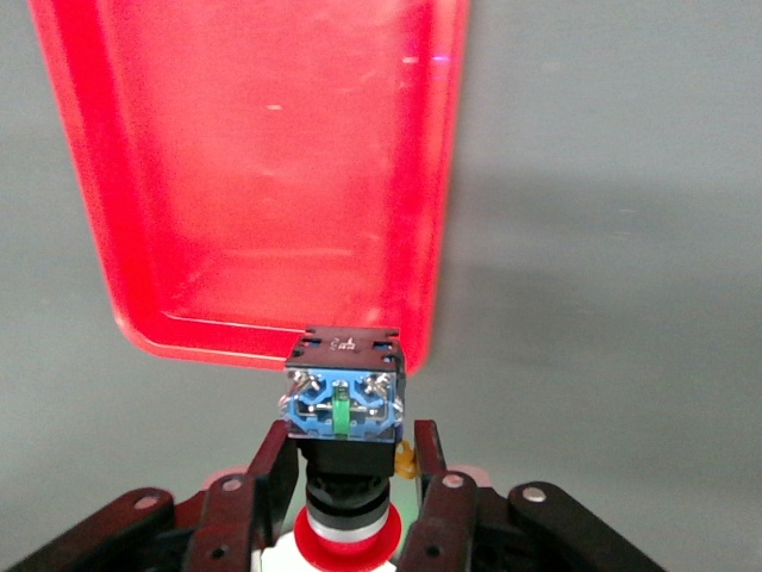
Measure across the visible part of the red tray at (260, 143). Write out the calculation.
Real size ≈ 27.6 cm
Edge pixels: (81, 185), (445, 185)
Size in the image = 445 − 81 = 364 px
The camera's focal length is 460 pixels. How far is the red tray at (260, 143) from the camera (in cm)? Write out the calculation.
Distance from the camera = focal length × real size ÷ size in the image = 460 × 27.6 ÷ 364 = 34.9 cm
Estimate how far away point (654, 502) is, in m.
0.468
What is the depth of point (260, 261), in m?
0.389
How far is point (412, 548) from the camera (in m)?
0.086
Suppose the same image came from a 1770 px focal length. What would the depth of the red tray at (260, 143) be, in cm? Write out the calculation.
Distance from the camera = focal length × real size ÷ size in the image = 1770 × 27.6 ÷ 364 = 134.2 cm
